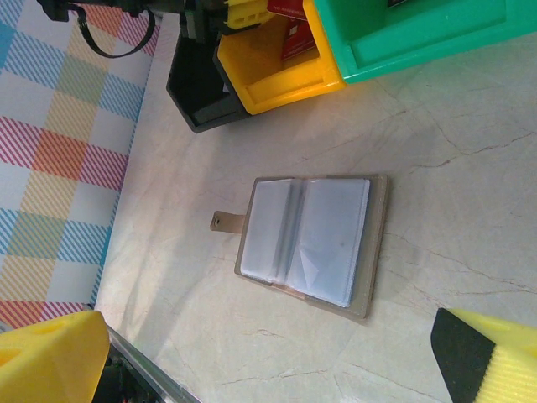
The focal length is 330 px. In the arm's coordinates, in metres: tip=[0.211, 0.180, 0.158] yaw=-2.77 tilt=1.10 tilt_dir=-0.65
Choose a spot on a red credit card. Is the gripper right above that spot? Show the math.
Red credit card: pixel (297, 13)
Where the gripper would land: (457, 332)
Gap right in the image ≈ -0.055 m
Gap up in the image ≈ 0.265 m
Image right, in the arm's axes = (cos(yaw), sin(yaw)) = (cos(-2.77), sin(-2.77)) = (-0.932, -0.363)
Image up, in the arm's axes = (-sin(yaw), cos(yaw)) = (0.363, -0.932)
Move = gap right × image right + gap up × image up = -0.055 × (-0.932, -0.363) + 0.265 × (0.363, -0.932) = (0.147, -0.227) m
Target = tip + move = (0.211, 0.180) + (0.147, -0.227) = (0.358, -0.047) m
Distance to move = √(0.147² + (-0.227)²) = 0.270 m
Lined up (within 0.02 m)? 0.270 ≥ 0.02, so no
